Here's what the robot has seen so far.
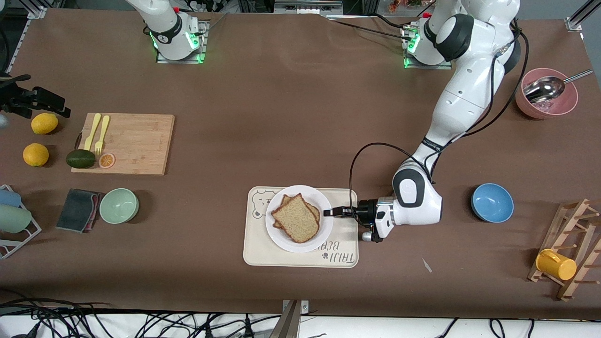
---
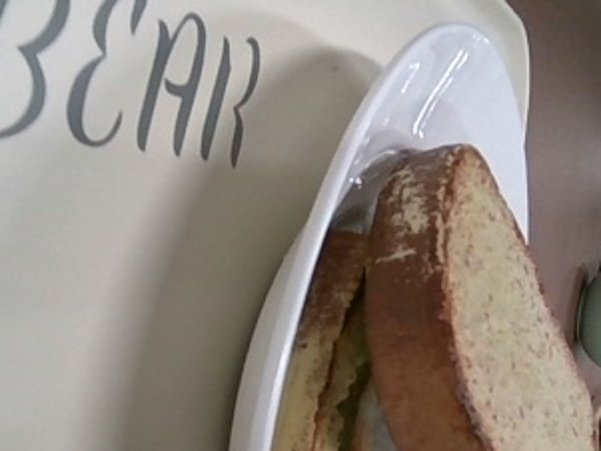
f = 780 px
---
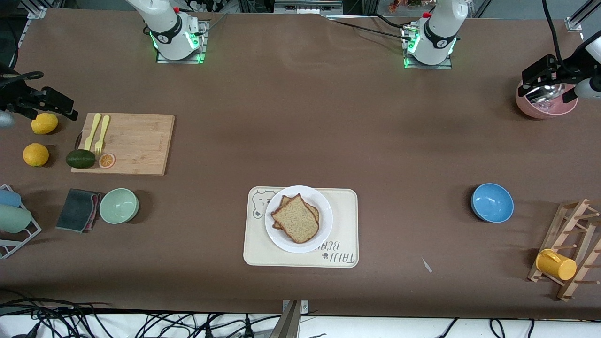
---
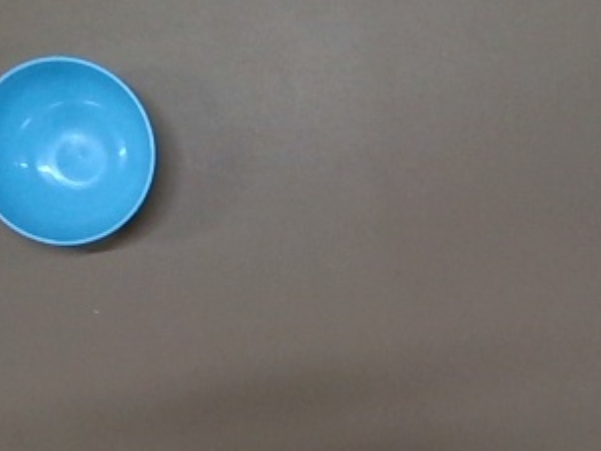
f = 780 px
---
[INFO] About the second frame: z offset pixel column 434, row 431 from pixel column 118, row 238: 2.3 cm.
